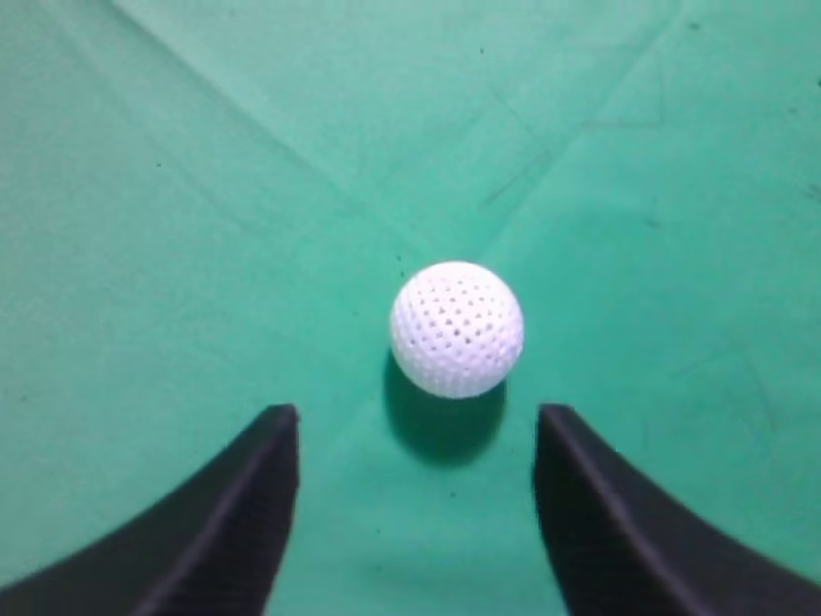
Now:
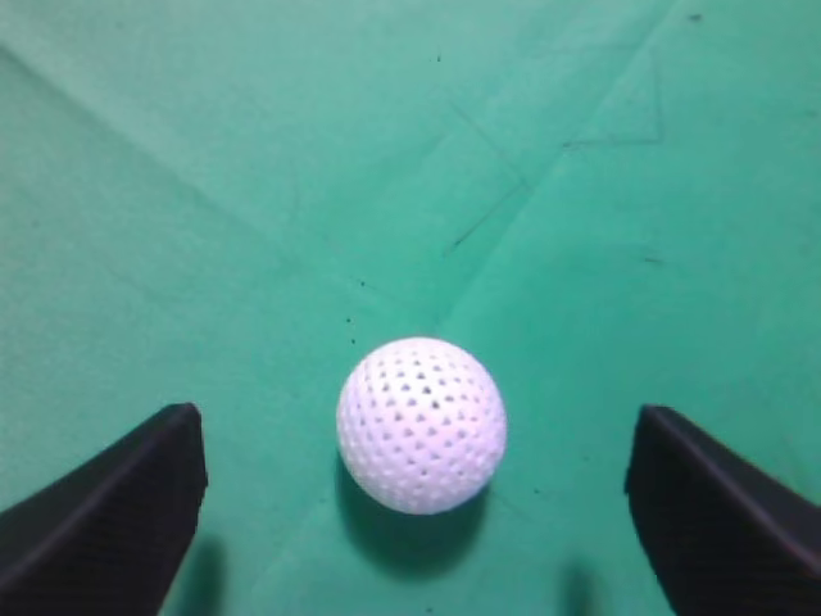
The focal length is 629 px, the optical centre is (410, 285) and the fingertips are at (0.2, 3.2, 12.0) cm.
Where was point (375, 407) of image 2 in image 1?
[417, 317]
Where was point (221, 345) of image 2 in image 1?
[297, 268]
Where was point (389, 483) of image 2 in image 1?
[429, 373]
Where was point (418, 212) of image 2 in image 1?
[460, 172]
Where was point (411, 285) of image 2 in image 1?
[451, 231]
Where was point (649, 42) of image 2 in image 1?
[656, 45]
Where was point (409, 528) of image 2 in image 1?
[440, 424]
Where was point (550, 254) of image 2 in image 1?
[567, 212]
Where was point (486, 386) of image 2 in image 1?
[509, 300]
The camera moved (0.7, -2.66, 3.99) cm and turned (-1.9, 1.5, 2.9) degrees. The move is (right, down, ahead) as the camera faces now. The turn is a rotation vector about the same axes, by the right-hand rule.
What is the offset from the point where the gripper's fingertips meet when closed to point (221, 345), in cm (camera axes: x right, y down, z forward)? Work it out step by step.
Same point in image 1: (297, 268)
Lens distortion: small
With the camera's turn undone = (297, 268) rotated by (1.9, -1.5, -2.9) degrees = (279, 253)
Parallax in y = 253 − 345 = -92 px
Pixels from centre = 253 − 285 = -32 px
Depth = (focal length × move down − pixels from centre × move ahead) / parallax = (629 × (-2.66) − (-32) × 3.99) / (-92) = (-1673.14 − (-127.68)) / (-92) = -1545.46 / (-92) = 16.8 cm
Right of the camera = (x − centre x) × depth / focal length = (221 − 410) × 16.8 / 629 = -5.0 cm
Down from the camera = (y − centre y) × depth / focal length = (345 − 285) × 16.8 / 629 = 1.6 cm
Offset = (right, down, depth) − fingertips = (-5.0, 1.6, 16.8) − (0.2, 3.2, 12.0) = (-5.2, -1.6, 4.8) cm
Between the fingers? no
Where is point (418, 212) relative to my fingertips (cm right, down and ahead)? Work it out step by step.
Same point in image 1: (460, 172)
Lens distortion: small
With the camera's turn undone = (460, 172) rotated by (1.9, -1.5, -2.9) degrees = (437, 149)
Parallax in y = 149 − 212 = -63 px
Pixels from centre = 149 − 285 = -136 px
Depth = (focal length × move down − pixels from centre × move ahead) / parallax = (629 × (-2.66) − (-136) × 3.99) / (-63) = (-1673.14 − (-542.64)) / (-63) = -1130.5 / (-63) = 17.9 cm
Right of the camera = (x − centre x) × depth / focal length = (418 − 410) × 17.9 / 629 = 0.2 cm
Down from the camera = (y − centre y) × depth / focal length = (212 − 285) × 17.9 / 629 = -2.1 cm
Offset = (right, down, depth) − fingertips = (0.2, -2.1, 17.9) − (0.2, 3.2, 12.0) = (0.0, -5.3, 5.9) cm
Between the fingers? no
